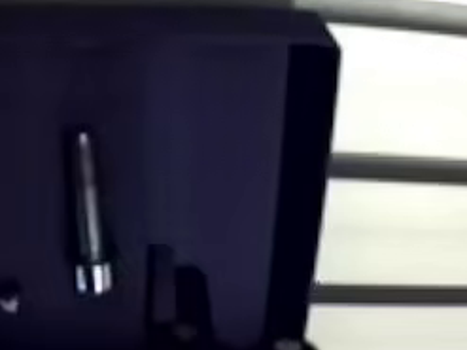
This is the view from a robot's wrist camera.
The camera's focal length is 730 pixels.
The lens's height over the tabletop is 7.8 inches.
